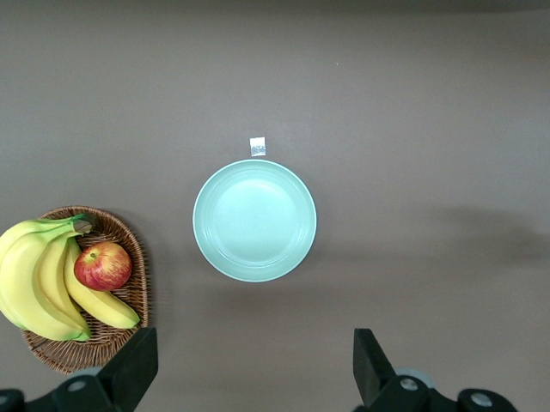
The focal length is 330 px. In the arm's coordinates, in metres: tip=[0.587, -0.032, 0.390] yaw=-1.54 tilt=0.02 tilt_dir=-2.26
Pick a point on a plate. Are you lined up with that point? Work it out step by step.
Plate: at (253, 221)
Where the gripper would land: (268, 223)
Offset right in the image ≈ -0.024 m
Offset up in the image ≈ 0.006 m
Image right, in the arm's axes = (cos(yaw), sin(yaw)) = (cos(-1.54), sin(-1.54)) = (0.031, -1.000)
Image up, in the arm's axes = (-sin(yaw), cos(yaw)) = (1.000, 0.031)
Move = offset right * image right + offset up * image up = -0.024 * (0.031, -1.000) + 0.006 * (1.000, 0.031) = (0.005, 0.024) m
New position = tip + move = (0.587, -0.032) + (0.005, 0.024) = (0.592, -0.008) m
Length of the move = sqrt(0.005^2 + 0.024^2) = 0.025 m
Lined up (within 0.02 m)? 0.025 >= 0.02, so no
